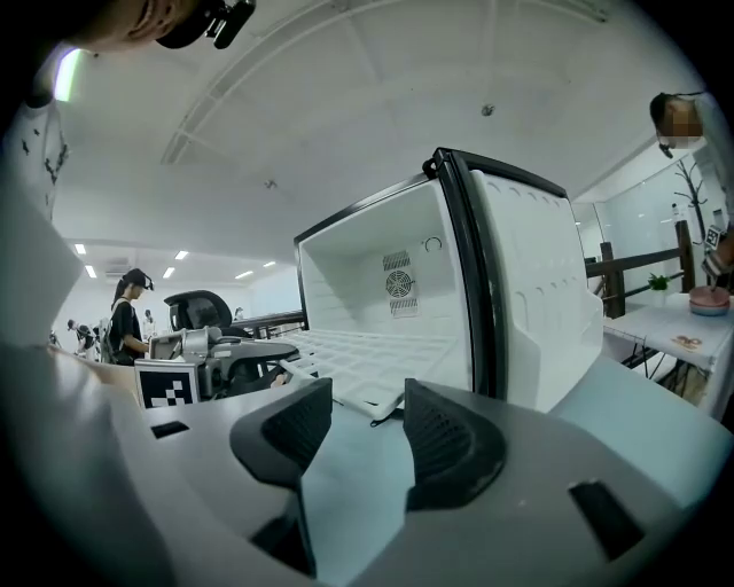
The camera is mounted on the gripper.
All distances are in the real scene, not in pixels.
pixel column 246, row 229–pixel column 282, row 173 distance - 1.10 metres
estimated 3D distance, pixel column 267, row 289 to pixel column 391, row 317 - 4.60 metres
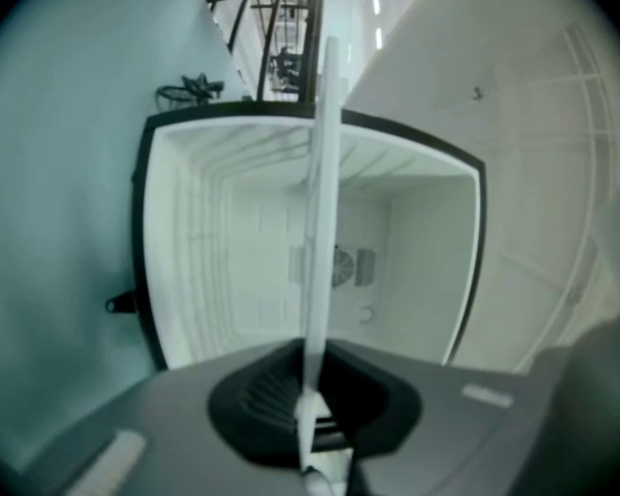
pixel column 212, row 162–pixel column 343, row 285 distance - 0.34 metres
estimated 3D distance, pixel column 179, row 354 to pixel column 280, row 197 - 0.31 metres
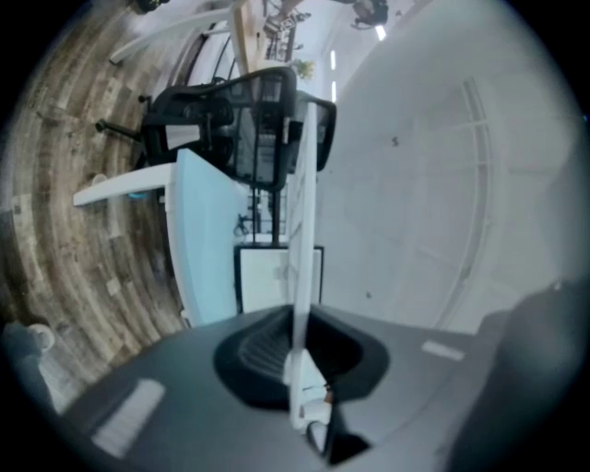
pixel column 362, row 289–pixel column 386, row 167 distance - 3.11 metres
estimated 3D distance, pixel column 411, row 136 to pixel column 216, row 224 - 3.00 metres
